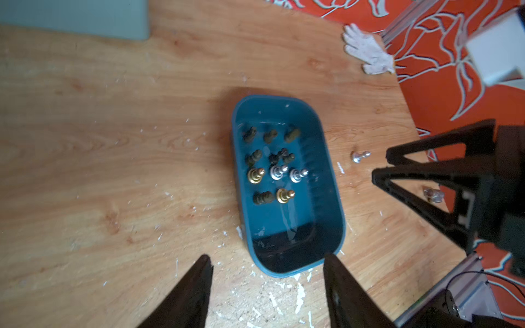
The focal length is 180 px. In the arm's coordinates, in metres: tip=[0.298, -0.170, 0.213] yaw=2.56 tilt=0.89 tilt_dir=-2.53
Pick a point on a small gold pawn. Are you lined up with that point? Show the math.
Small gold pawn: pixel (285, 195)
Going straight down, the gripper lands at: (209, 241)
Offset right in the image ≈ 0.119 m
Offset up in the image ≈ 0.066 m
Image right, in the arm's axes = (cos(yaw), sin(yaw)) = (cos(2.56), sin(2.56)) = (-0.836, 0.549)
Image up, in the arm's axes = (-sin(yaw), cos(yaw)) = (-0.549, -0.836)
Move = offset right × image right + offset up × image up = 0.119 × (-0.836, 0.549) + 0.066 × (-0.549, -0.836) = (-0.136, 0.010) m
New position = tip + move = (0.298, -0.170) + (-0.136, 0.010) = (0.162, -0.160) m
Distance to move = √((-0.136)² + 0.010²) = 0.136 m
Lined up (within 0.02 m)? 0.136 ≥ 0.02, so no
